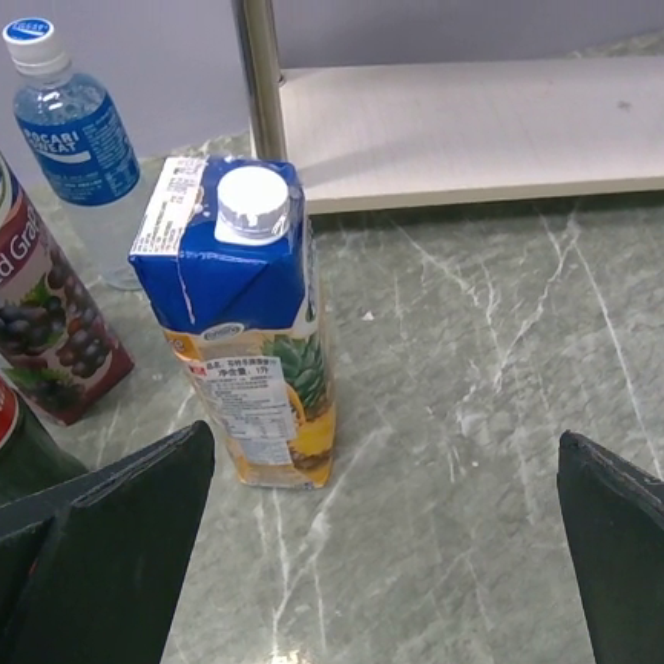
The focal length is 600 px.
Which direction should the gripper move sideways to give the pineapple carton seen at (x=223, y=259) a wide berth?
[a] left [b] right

[b] right

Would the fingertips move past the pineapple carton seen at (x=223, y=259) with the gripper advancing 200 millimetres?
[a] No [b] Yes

[b] Yes

